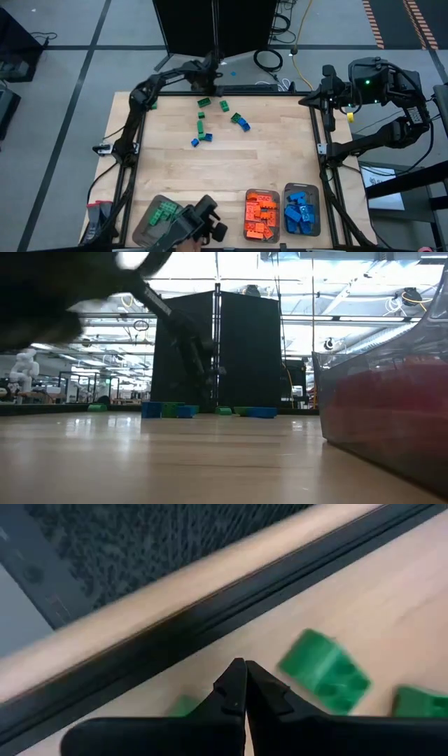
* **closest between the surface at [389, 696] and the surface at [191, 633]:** The surface at [191, 633]
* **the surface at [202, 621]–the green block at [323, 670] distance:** 7.7 centimeters
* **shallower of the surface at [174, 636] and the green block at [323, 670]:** The surface at [174, 636]
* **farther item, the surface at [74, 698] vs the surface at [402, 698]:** The surface at [402, 698]
